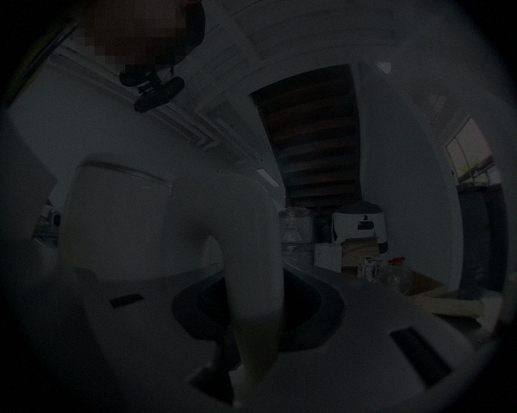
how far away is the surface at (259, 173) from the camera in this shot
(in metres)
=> Estimated at 3.71 m.
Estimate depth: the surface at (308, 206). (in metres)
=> About 2.38 m from the camera.
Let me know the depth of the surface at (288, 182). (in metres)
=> That's 2.24 m.
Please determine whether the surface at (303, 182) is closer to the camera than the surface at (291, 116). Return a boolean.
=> false
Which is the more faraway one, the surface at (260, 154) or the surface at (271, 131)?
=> The surface at (260, 154), I'd say.
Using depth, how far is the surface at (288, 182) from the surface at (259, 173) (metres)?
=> It's about 1.65 m.
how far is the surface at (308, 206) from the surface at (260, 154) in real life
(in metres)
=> They're about 1.66 m apart.
